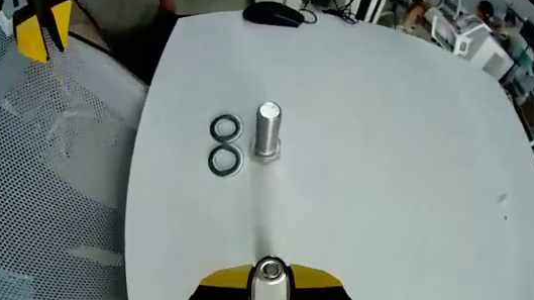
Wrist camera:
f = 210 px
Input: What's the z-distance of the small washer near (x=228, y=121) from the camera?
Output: 23.4 cm
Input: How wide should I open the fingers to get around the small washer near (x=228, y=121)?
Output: 3.5 cm
